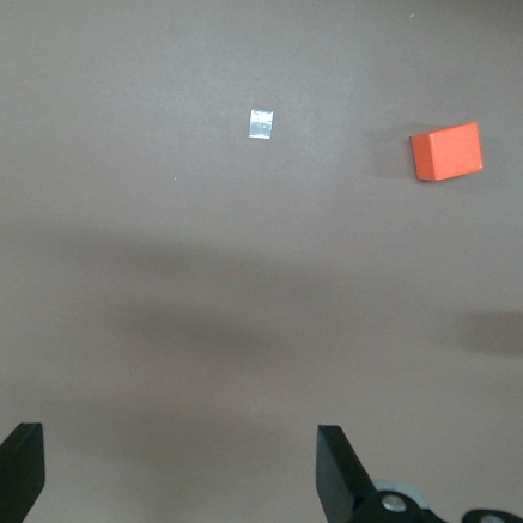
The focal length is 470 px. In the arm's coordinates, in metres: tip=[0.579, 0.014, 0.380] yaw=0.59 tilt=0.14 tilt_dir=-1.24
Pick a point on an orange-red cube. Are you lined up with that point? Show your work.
Orange-red cube: pixel (448, 152)
Spot straight below the gripper: (213, 240)
Offset right in the image ≈ 0.243 m
Offset up in the image ≈ 0.097 m
Image right, in the arm's axes = (cos(yaw), sin(yaw)) = (cos(0.59), sin(0.59)) = (0.831, 0.556)
Image up, in the arm's axes = (-sin(yaw), cos(yaw)) = (-0.556, 0.831)
Move = offset right · image right + offset up · image up = 0.243 · (0.831, 0.556) + 0.097 · (-0.556, 0.831) = (0.148, 0.216) m
New position = tip + move = (0.579, 0.014) + (0.148, 0.216) = (0.727, 0.230) m
Distance to move = √(0.148² + 0.216²) = 0.262 m
Lined up (within 0.02 m)? 0.262 ≥ 0.02, so no
